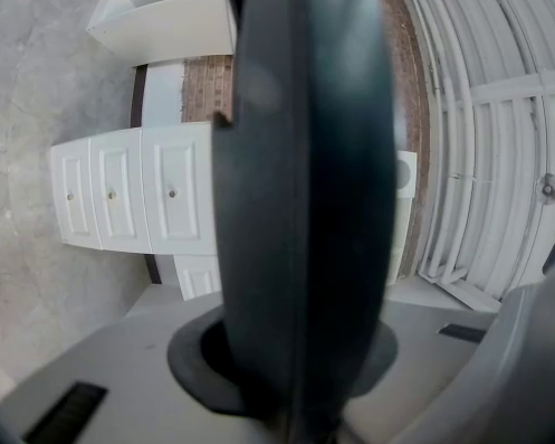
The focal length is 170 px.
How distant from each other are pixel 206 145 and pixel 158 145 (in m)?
0.146

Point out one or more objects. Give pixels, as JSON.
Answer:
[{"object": "keyboard", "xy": [309, 169]}]

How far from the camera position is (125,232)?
1.447ft

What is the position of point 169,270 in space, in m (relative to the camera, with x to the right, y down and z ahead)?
(-0.800, 0.375, 1.136)

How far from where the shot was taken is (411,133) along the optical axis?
1.105 meters

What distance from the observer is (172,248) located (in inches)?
18.38

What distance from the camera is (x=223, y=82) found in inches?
32.41

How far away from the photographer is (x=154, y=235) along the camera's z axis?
45.1cm

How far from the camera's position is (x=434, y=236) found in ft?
4.110

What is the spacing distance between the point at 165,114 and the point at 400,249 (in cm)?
184.9

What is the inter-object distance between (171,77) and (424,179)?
2.207m

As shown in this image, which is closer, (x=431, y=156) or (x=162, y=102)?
(x=162, y=102)

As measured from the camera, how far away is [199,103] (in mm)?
843

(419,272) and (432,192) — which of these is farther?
(419,272)

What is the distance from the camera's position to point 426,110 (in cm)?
106.7

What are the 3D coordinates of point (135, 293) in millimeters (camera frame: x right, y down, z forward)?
(-986, 531, 962)

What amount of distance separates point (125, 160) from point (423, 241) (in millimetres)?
2215

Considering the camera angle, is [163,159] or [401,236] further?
[401,236]
